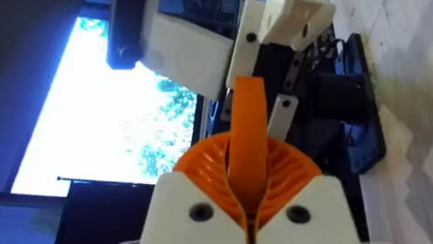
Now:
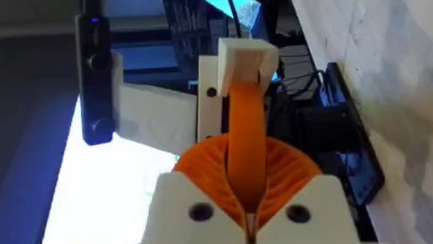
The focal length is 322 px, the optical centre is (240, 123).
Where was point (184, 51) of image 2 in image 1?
[192, 0]
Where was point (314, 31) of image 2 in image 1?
out of view
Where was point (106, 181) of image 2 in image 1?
[93, 115]
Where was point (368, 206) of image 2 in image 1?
[361, 176]
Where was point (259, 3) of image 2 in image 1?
out of view
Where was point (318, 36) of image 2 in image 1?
[345, 4]
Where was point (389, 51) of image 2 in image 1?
[422, 30]
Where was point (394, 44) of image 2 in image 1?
[430, 23]
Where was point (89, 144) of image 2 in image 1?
[112, 67]
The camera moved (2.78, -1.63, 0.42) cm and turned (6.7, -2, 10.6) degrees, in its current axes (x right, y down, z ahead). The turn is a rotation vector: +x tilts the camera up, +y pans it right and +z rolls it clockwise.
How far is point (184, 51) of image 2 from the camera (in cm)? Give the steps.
Same point in image 1: (192, 0)
Lens distortion: small
Corrected for the turn = (192, 0) rotated by (-6.7, 2, -10.6) degrees = (187, 51)
Disparity in x = 187 - 184 = 3 px, too small to triangulate
Depth by eye ≈ 193.8 cm
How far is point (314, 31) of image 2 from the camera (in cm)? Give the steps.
Same point in image 1: out of view, so can't triangulate
Depth by eye ≈ 55.2 cm
